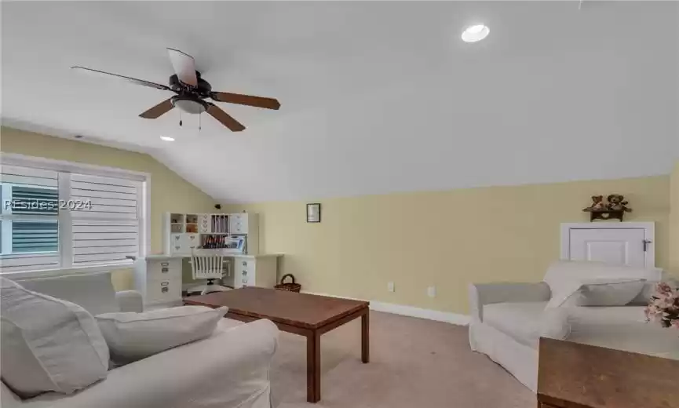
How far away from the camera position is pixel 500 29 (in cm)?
201

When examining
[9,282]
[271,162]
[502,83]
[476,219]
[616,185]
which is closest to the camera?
[9,282]

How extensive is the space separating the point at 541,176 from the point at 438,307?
1890 millimetres

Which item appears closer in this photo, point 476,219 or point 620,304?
point 620,304

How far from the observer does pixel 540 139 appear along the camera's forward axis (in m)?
3.06

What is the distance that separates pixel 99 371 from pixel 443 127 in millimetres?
3106

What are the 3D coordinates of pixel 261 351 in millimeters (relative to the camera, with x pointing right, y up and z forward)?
(-367, -700, 1554)

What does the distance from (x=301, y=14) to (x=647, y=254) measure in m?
3.58

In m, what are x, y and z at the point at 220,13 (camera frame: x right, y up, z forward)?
(-0.67, 1.06, 1.84)

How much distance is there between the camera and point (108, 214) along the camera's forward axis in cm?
489

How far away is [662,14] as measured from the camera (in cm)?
189

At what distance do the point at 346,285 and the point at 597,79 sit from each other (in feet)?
12.0

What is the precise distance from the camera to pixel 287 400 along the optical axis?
2174 mm

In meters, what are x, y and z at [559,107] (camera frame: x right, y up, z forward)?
(1.83, 0.81, 2.74)

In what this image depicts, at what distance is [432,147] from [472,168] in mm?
521

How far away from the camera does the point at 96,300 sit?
243 cm

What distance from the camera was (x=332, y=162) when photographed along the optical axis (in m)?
4.21

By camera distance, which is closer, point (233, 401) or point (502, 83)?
point (233, 401)

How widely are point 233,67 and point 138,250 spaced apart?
3996 mm

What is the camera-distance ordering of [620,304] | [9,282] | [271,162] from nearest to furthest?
[9,282]
[620,304]
[271,162]

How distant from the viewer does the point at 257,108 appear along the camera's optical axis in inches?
132

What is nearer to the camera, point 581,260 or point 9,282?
point 9,282

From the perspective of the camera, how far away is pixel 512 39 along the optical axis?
2.12m
